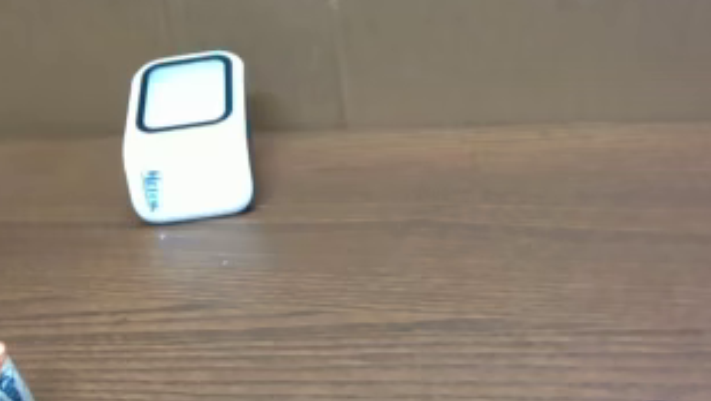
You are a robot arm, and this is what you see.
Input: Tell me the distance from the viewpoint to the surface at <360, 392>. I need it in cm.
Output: The depth is 36.8 cm.
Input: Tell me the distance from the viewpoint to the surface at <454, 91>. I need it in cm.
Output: The depth is 61.9 cm.
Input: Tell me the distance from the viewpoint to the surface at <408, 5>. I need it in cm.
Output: The depth is 59.2 cm.
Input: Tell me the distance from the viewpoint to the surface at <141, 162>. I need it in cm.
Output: The depth is 51.1 cm.
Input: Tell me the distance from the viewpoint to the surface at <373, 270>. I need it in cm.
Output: The depth is 45.9 cm.
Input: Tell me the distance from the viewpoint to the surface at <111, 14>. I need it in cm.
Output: The depth is 64.7 cm.
